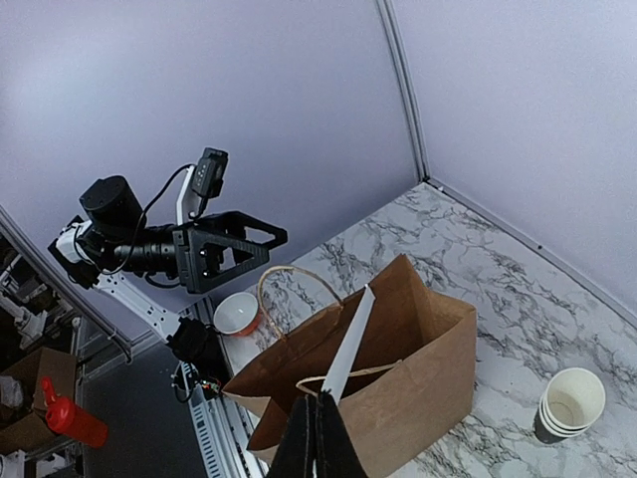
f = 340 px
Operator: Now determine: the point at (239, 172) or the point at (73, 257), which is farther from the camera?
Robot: point at (239, 172)
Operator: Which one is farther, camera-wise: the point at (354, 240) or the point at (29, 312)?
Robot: point at (29, 312)
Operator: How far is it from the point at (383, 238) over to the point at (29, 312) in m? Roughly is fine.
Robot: 1.40
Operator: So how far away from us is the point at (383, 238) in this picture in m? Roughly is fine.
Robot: 0.86
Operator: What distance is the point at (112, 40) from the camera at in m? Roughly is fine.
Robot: 0.53
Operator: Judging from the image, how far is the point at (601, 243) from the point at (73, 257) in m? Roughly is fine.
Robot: 1.00
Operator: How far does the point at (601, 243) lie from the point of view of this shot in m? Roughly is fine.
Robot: 0.49
